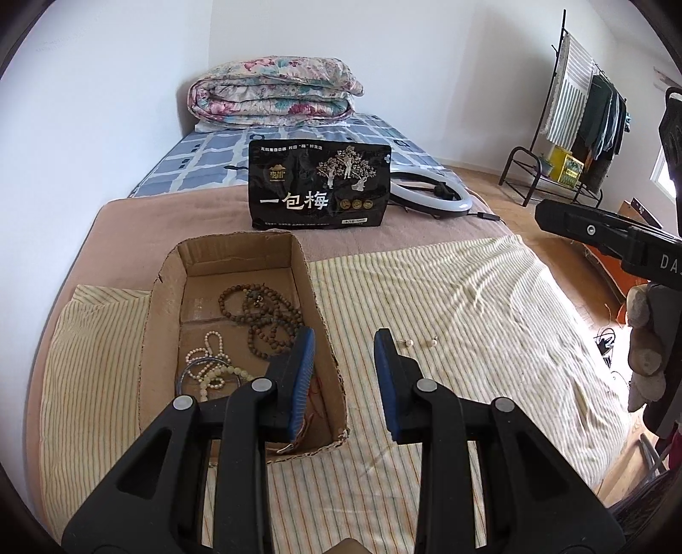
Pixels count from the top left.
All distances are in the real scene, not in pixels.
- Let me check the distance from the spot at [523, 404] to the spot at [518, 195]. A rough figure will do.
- 78 inches
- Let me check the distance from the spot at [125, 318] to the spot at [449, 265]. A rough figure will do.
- 20 inches
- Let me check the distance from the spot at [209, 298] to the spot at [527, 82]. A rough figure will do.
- 98 inches
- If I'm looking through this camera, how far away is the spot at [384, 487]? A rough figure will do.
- 7 inches
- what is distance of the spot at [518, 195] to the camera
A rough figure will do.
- 66 inches
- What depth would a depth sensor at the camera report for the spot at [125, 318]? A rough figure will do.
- 10 inches
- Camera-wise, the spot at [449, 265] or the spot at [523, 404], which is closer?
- The spot at [523, 404]
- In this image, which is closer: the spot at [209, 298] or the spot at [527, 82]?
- The spot at [209, 298]
